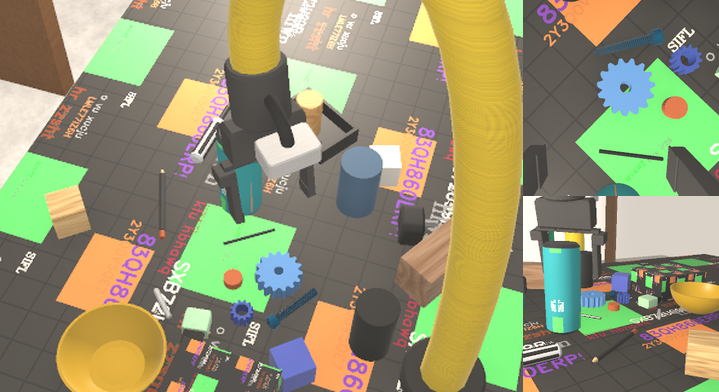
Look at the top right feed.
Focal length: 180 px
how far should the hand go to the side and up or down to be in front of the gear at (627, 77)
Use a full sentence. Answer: The lateral and vertical move bringing the gripper in line with the gear at (627, 77) is 20 millimetres right and 51 millimetres up.
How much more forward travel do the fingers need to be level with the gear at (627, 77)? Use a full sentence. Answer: Looking down the gripper's axis, the fingertips are behind the gear at (627, 77) by 65 millimetres.
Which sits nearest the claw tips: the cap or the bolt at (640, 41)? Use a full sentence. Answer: Among the cap and the bolt at (640, 41), the end effector's fingertips are closer to the cap.
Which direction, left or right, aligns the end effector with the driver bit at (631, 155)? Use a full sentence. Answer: Horizontally, the driver bit at (631, 155) is offset from the gripper to the right.
